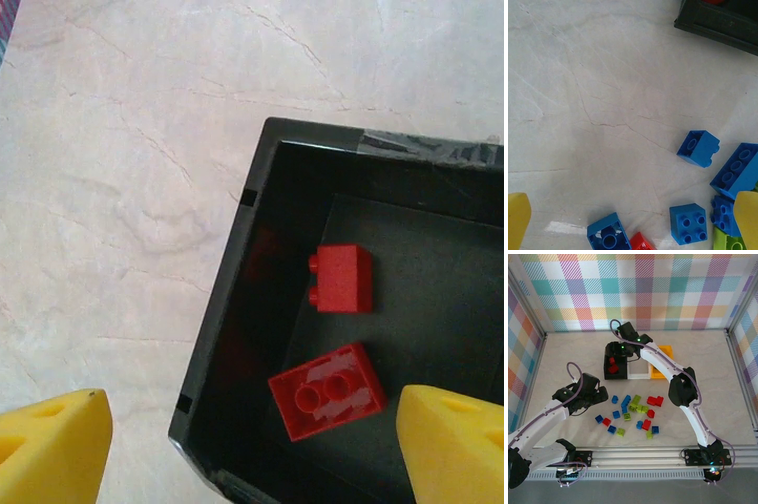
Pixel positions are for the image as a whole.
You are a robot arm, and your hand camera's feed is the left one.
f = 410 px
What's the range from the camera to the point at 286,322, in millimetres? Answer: approx. 220 mm
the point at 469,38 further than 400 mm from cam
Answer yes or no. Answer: no
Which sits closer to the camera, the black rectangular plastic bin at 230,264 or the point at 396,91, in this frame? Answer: the black rectangular plastic bin at 230,264
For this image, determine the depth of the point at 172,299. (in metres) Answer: approx. 0.278 m
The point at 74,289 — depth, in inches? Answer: approx. 12.8 in
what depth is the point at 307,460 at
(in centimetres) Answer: approx. 21.9 cm
